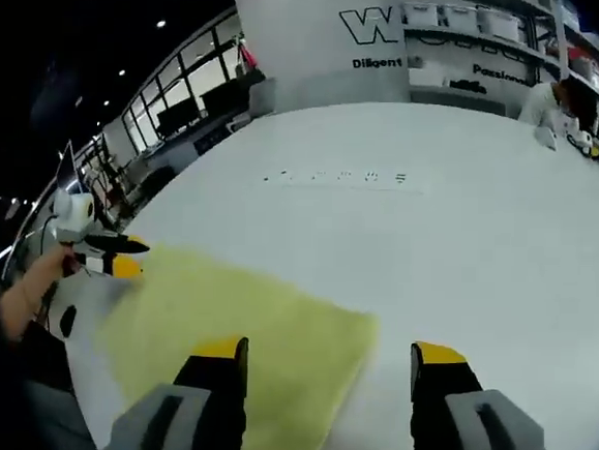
Q: What's the depth of the spot at pixel x=373, y=195 in this frame?
A: 26.8 cm or so.
Q: Can you tell how far the spot at pixel x=273, y=396 is from the camera?
A: The depth is 12.2 cm.
Q: How far off is the spot at pixel x=218, y=70 from whoever took this picture?
A: Somewhere near 280.7 cm.
Q: Find the depth of the spot at pixel x=245, y=67.
A: About 191.0 cm.
Q: The spot at pixel x=245, y=67 to the spot at pixel x=467, y=126, how far?
A: Straight line: 236.9 cm.
Q: What's nearer the camera in this picture, the spot at pixel x=317, y=204 or the spot at pixel x=467, y=126?
A: Should be the spot at pixel x=317, y=204.
